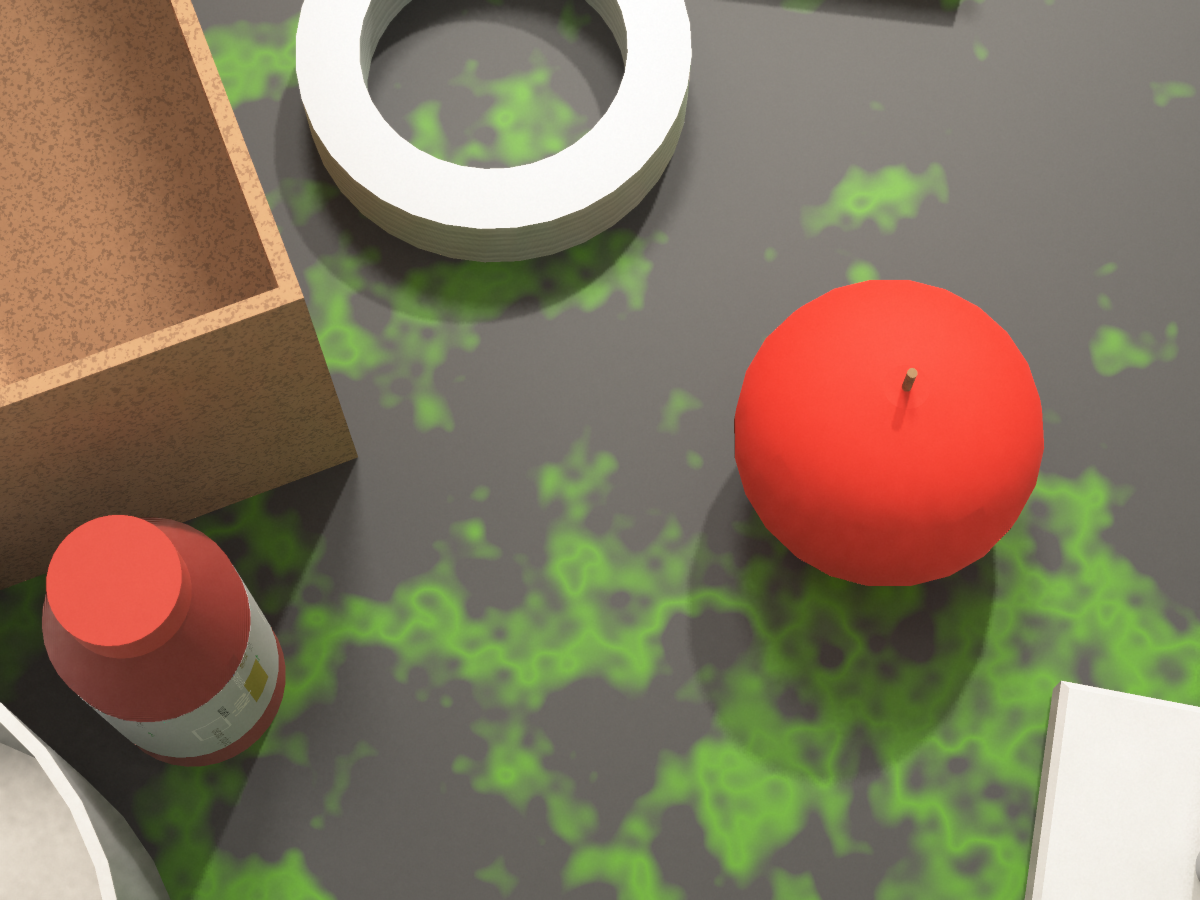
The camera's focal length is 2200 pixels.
Looking at the bottle at pixel (x=162, y=638) and pixel (x=245, y=122), the one further back is pixel (x=245, y=122).
Pixel (x=377, y=570) is at a depth of 60.0 cm.
The distance from the camera to pixel (x=169, y=713) is 51.7 cm.
In camera coordinates, pixel (x=323, y=419) has a depth of 57.2 cm.
Measured from the camera, pixel (x=1033, y=364) is 61.9 cm away.
The vector from the bottle at pixel (x=162, y=638) to pixel (x=386, y=360) has a length of 14.7 cm.
Going straight from pixel (x=245, y=122) to pixel (x=1033, y=364) covers 23.7 cm.
